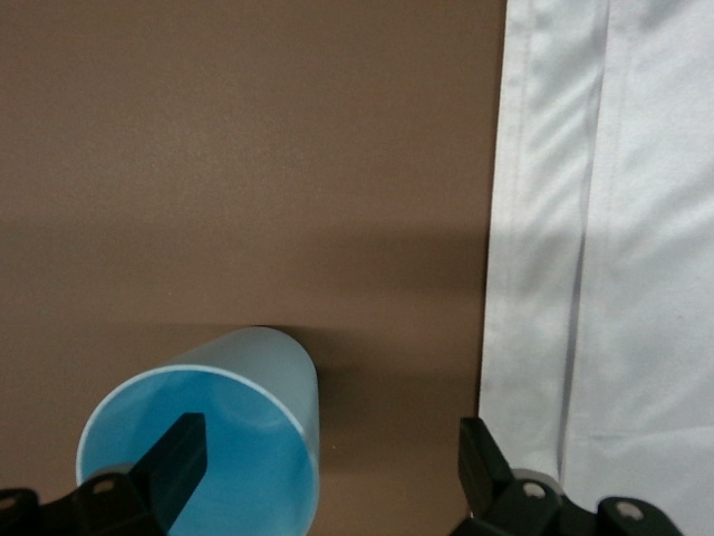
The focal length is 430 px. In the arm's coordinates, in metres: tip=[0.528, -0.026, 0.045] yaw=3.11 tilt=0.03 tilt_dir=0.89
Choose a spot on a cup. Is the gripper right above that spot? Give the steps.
Cup: at (251, 379)
Going straight down, the gripper lands at: (333, 436)
Gap right in the image ≈ -0.023 m
Gap up in the image ≈ 0.032 m
Image right, in the arm's axes = (cos(yaw), sin(yaw)) = (cos(3.11), sin(3.11)) = (-1.000, 0.032)
Image up, in the arm's axes = (-sin(yaw), cos(yaw)) = (-0.032, -1.000)
Move = gap right · image right + gap up · image up = -0.023 · (-1.000, 0.032) + 0.032 · (-0.032, -1.000) = (0.022, -0.033) m
Goal = tip + move = (0.528, -0.026) + (0.022, -0.033) = (0.550, -0.059) m
Distance to move = √(0.022² + (-0.033)²) = 0.040 m
Lined up (within 0.02 m)? 0.040 ≥ 0.02, so no
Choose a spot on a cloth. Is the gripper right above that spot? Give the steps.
Cloth: at (598, 374)
Going straight down, the gripper lands at: (333, 436)
Gap right in the image ≈ 0.125 m
Gap up in the image ≈ 0.005 m
Image right, in the arm's axes = (cos(yaw), sin(yaw)) = (cos(3.11), sin(3.11)) = (-1.000, 0.032)
Image up, in the arm's axes = (-sin(yaw), cos(yaw)) = (-0.032, -1.000)
Move = gap right · image right + gap up · image up = 0.125 · (-1.000, 0.032) + 0.005 · (-0.032, -1.000) = (-0.125, -0.001) m
Goal = tip + move = (0.528, -0.026) + (-0.125, -0.001) = (0.403, -0.027) m
Distance to move = √((-0.125)² + (-0.001)²) = 0.125 m
Lined up (within 0.02 m)? 0.125 ≥ 0.02, so no
